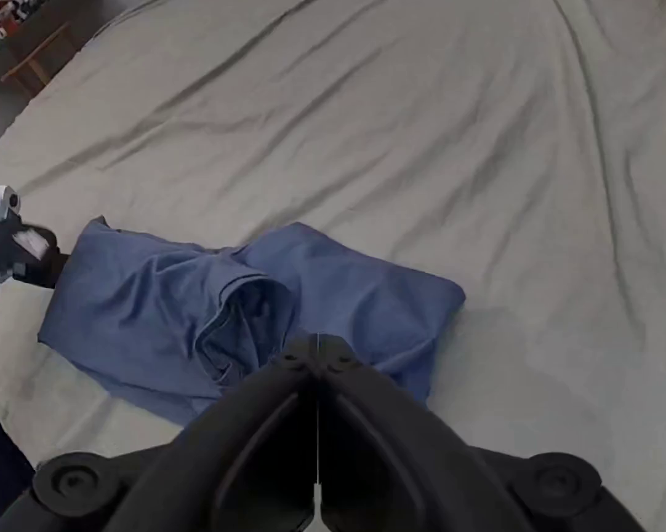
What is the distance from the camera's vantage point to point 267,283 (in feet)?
0.783

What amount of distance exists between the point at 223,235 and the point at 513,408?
28.5 cm

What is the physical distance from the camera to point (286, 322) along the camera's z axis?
24.0cm

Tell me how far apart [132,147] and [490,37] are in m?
0.546

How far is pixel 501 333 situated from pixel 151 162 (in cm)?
44.6

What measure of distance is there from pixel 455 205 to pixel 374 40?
0.312m

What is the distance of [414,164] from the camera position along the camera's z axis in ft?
1.024

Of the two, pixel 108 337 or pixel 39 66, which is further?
pixel 39 66

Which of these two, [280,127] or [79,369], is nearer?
[79,369]

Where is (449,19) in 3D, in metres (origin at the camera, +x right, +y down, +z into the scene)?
(0.184, -0.361, 0.417)

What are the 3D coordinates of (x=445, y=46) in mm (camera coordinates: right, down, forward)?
(156, -286, 388)

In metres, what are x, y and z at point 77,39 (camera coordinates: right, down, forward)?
(-1.249, -1.030, 1.126)

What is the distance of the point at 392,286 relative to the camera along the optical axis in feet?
0.735

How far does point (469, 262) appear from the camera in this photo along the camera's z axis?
0.259 m

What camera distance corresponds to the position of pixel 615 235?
0.760ft

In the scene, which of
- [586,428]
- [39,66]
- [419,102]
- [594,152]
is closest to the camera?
[586,428]

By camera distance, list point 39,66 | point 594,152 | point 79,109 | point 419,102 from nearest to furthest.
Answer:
point 594,152
point 419,102
point 79,109
point 39,66

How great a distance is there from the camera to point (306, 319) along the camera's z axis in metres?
0.235

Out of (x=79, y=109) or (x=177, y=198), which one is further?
(x=79, y=109)

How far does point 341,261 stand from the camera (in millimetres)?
240

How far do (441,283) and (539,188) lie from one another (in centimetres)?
13.9

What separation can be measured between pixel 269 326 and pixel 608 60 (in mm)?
512

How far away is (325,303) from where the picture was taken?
232 mm
